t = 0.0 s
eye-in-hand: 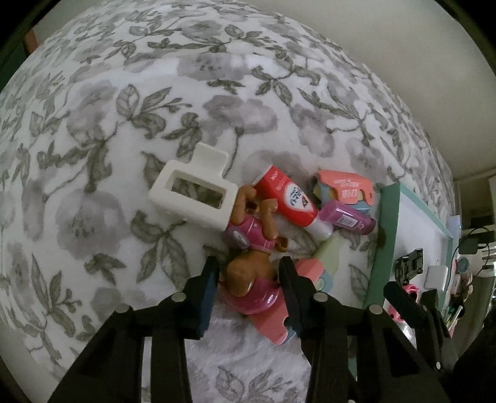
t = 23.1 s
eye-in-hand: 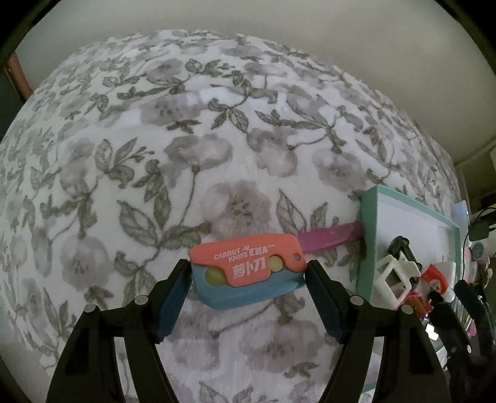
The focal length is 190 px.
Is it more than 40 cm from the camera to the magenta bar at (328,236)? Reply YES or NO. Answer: NO
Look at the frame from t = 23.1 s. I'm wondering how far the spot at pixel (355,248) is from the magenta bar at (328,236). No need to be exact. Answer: Roughly 4 cm in a straight line.
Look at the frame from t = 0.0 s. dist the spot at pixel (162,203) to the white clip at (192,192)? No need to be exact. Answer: Around 4 cm.
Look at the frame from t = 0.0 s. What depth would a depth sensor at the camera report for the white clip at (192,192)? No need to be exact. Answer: It's 14 cm away.
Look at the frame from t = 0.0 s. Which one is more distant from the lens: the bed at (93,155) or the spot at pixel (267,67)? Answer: My answer is the spot at pixel (267,67).
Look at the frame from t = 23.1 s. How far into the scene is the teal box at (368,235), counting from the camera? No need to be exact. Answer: Roughly 17 cm.
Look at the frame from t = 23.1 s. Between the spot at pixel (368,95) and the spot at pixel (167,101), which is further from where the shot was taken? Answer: The spot at pixel (368,95) is the more distant one.
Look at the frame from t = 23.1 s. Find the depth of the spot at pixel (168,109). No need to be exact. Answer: The depth is 18 cm.
